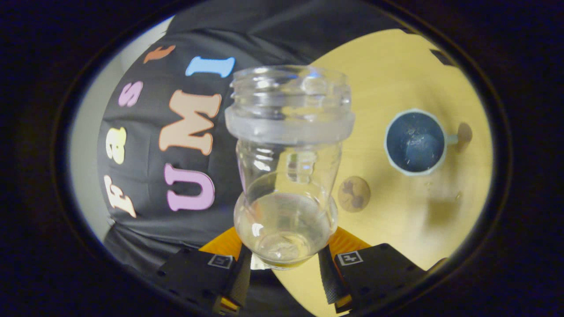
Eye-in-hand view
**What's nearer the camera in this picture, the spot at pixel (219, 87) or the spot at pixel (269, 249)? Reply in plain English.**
Out of the spot at pixel (219, 87) and the spot at pixel (269, 249), closest to the camera is the spot at pixel (269, 249).

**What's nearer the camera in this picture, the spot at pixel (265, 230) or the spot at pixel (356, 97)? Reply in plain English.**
Out of the spot at pixel (265, 230) and the spot at pixel (356, 97), closest to the camera is the spot at pixel (265, 230).

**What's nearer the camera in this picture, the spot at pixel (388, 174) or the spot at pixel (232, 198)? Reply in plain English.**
Out of the spot at pixel (388, 174) and the spot at pixel (232, 198), closest to the camera is the spot at pixel (388, 174).

